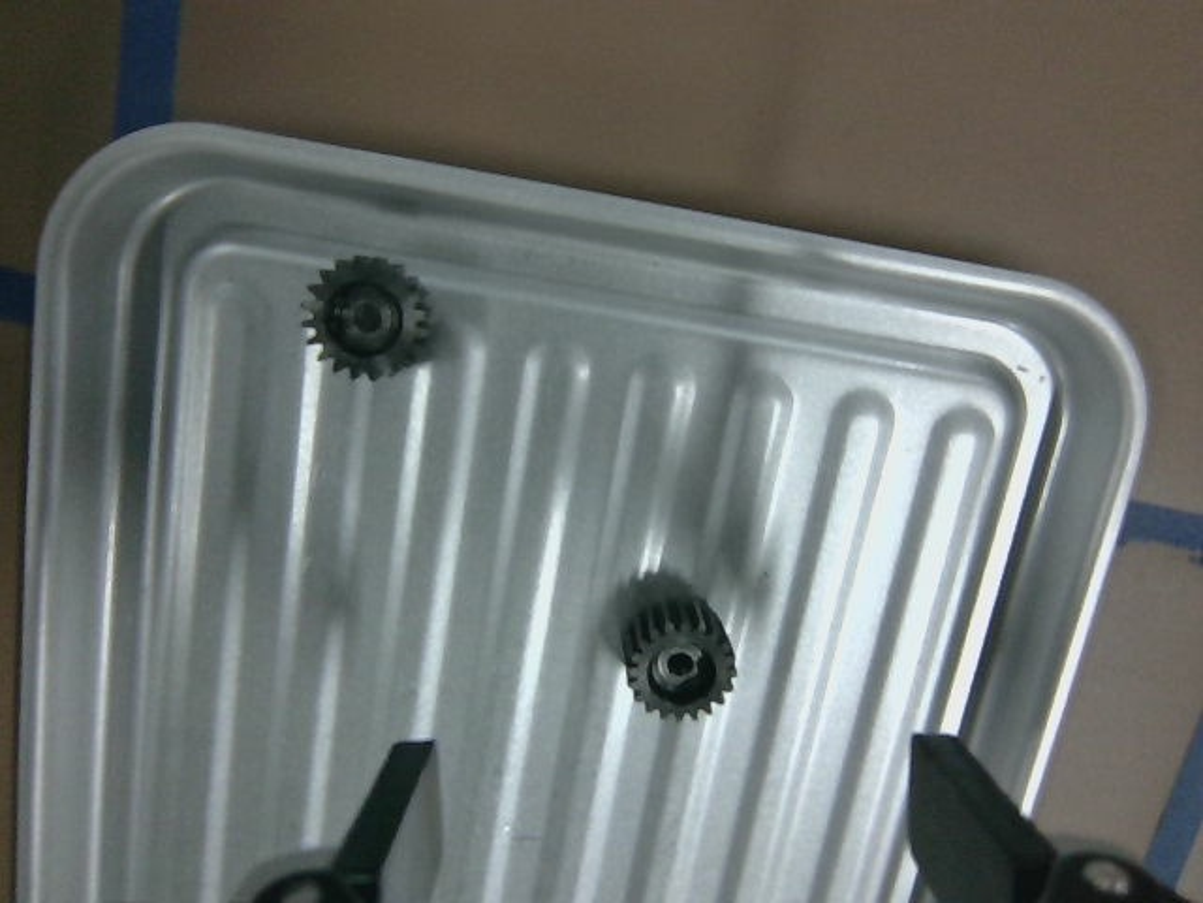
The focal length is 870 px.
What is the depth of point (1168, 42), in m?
0.159
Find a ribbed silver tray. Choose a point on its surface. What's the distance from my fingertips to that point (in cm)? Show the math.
Where the fingertips would meet: at (670, 769), depth ~ 16.0 cm
Ribbed silver tray: at (602, 215), depth ~ 15.1 cm
Forward = object depth - fingertip depth = 15.1 - 16.0 = -0.9 cm
Right of the fingertips ~ -1.2 cm
Down from the fingertips ~ -9.9 cm
Straight-line distance = sqrt(forward**2 + right**2 + down**2) = sqrt((-0.9)**2 + (-1.2)**2 + (-9.9)**2) = 10.0 cm
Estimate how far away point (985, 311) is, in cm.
16.4
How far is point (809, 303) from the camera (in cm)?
16.5
